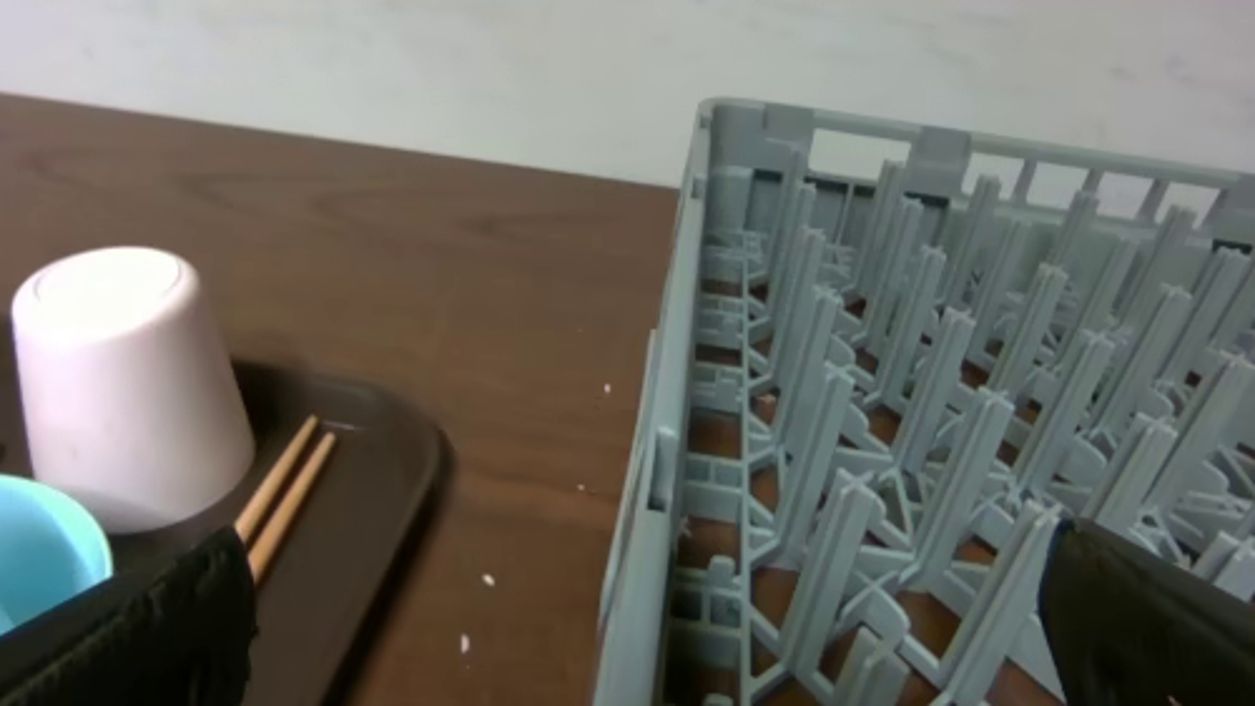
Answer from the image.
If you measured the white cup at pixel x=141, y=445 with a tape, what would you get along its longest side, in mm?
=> 100
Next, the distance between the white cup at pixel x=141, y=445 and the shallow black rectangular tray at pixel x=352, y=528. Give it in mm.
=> 78
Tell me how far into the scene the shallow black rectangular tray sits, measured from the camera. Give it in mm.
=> 305
